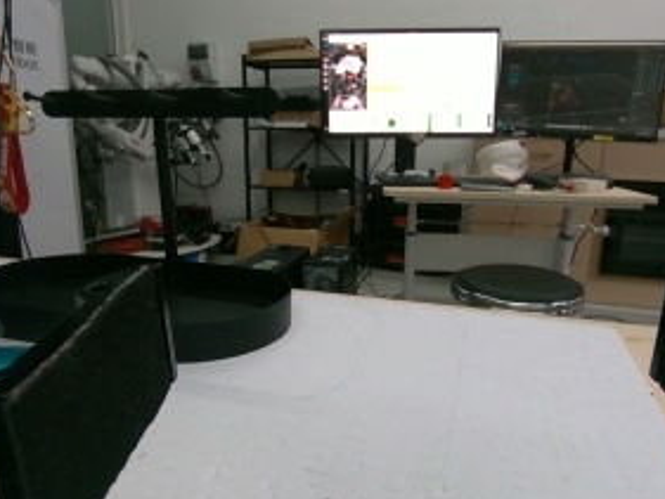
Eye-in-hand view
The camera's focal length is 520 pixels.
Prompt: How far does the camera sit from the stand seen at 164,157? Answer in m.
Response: approx. 0.49 metres

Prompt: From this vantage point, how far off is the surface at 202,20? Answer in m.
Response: approx. 3.41 metres

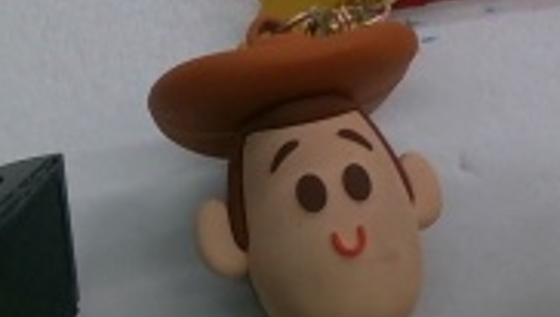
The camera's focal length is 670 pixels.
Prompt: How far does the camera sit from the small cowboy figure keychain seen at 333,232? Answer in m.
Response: approx. 0.08 metres

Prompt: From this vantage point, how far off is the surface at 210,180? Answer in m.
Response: approx. 0.12 metres

